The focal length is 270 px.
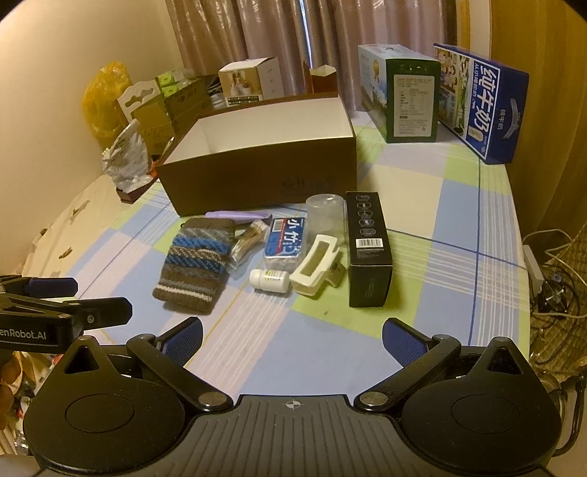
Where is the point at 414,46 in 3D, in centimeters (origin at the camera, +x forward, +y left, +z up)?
(102.6, -63.6, 109.2)

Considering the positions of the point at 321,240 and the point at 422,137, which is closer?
the point at 321,240

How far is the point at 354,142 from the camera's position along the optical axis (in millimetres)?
372

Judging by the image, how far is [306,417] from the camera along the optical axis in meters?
0.052

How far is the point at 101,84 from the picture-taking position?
42.77 inches

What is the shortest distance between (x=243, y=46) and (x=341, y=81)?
665 millimetres

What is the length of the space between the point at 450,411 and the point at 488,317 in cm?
31.0

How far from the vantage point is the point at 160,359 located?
72mm

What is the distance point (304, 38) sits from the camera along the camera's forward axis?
1.189m

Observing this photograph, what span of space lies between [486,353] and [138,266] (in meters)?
0.493

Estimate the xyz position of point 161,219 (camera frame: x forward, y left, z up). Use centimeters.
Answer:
(51.1, 26.7, 7.0)

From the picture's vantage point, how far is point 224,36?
4.288 feet

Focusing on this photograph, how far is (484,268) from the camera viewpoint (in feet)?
1.046

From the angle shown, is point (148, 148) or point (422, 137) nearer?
point (422, 137)

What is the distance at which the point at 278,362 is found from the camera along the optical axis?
0.952 feet

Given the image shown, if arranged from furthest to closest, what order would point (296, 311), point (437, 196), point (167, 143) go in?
point (167, 143)
point (437, 196)
point (296, 311)

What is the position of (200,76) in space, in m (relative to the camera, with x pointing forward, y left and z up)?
(1.644, 0.682, 1.318)

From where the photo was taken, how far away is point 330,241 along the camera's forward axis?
0.365 meters

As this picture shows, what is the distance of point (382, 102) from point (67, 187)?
1817 millimetres

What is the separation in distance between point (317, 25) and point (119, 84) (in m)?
1.188

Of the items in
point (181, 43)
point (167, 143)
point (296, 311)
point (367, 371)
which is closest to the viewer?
point (367, 371)

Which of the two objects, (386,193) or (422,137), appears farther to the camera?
(422,137)

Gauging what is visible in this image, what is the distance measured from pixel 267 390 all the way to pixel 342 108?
1.692 ft
